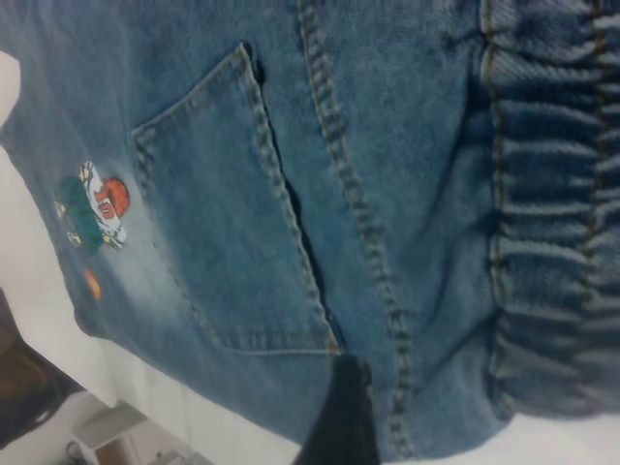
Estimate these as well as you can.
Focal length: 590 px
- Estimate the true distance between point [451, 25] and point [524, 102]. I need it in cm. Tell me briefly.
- As the crow flies, point [451, 25] to point [524, 102] is 2.4 centimeters.
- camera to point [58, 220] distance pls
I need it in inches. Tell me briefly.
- The depth of point [58, 220] is 19.3 inches.
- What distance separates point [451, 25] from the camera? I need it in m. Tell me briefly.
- In camera coordinates, point [451, 25] has a depth of 0.133 meters.
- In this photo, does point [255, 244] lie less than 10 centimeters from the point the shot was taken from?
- No.
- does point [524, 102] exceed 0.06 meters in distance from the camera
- Yes.
